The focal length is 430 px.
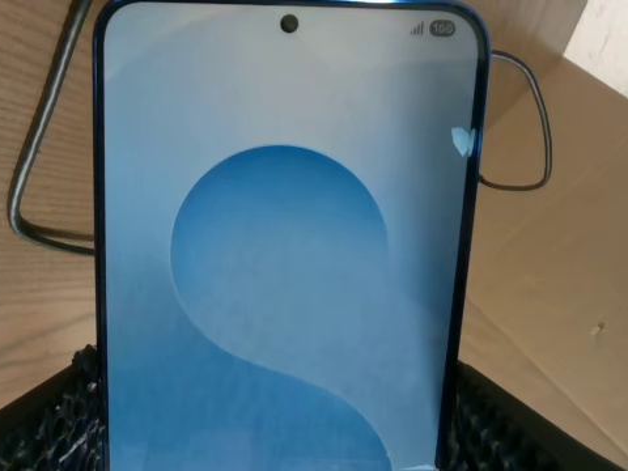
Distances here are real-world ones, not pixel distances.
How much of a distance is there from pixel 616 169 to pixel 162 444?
2.778ft

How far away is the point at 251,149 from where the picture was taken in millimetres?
82

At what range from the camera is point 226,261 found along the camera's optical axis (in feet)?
0.278

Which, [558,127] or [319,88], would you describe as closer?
[319,88]

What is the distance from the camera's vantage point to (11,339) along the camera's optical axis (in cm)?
24.2

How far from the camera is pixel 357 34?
81 millimetres

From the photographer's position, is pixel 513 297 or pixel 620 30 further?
pixel 513 297

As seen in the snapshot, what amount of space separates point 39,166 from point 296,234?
14.0cm

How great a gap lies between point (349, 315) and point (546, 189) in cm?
79.3

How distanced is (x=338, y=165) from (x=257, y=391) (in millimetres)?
50

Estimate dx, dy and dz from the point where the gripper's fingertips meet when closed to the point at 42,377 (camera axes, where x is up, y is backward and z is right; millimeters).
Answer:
(-77, -216, -202)

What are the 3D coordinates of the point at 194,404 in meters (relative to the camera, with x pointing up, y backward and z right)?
(-0.036, -0.088, -0.025)

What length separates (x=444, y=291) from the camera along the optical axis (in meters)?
0.088

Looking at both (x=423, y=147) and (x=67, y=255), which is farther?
(x=67, y=255)

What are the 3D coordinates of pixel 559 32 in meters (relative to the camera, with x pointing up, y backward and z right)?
(0.291, -0.635, 0.349)

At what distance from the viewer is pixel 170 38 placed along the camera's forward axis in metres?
0.078

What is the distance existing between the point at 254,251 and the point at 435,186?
0.124 feet

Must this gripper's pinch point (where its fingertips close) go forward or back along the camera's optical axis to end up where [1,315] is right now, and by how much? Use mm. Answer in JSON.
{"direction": "forward", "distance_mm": 125}

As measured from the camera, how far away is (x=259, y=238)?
0.278 ft

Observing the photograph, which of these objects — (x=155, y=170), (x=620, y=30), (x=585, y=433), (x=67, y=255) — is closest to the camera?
(x=155, y=170)

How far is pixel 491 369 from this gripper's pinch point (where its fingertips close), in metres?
0.791

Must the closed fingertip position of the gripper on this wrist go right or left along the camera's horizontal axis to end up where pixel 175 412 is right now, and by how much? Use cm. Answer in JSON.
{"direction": "left", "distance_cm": 2.0}

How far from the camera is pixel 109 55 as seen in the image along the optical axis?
7.7 centimetres

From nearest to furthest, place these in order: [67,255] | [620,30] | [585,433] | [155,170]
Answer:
[155,170]
[67,255]
[620,30]
[585,433]

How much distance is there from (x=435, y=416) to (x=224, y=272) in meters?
0.053

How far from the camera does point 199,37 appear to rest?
0.256ft

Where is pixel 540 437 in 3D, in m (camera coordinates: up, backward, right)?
(-0.030, -0.066, 0.034)
